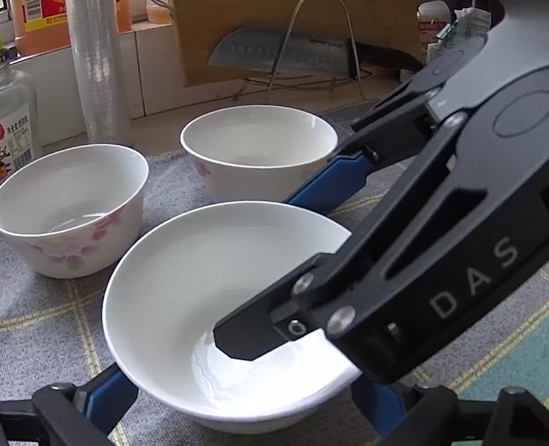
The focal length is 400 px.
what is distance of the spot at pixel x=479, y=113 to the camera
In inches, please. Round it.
about 4 in

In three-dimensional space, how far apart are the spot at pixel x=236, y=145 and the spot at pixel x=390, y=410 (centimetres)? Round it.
about 26 cm

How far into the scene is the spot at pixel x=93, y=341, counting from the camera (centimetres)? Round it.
about 20 cm

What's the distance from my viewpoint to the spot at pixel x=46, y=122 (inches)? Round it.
about 16 in

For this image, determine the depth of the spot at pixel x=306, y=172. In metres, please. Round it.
about 0.26 m

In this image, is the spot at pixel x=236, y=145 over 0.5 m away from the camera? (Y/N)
N

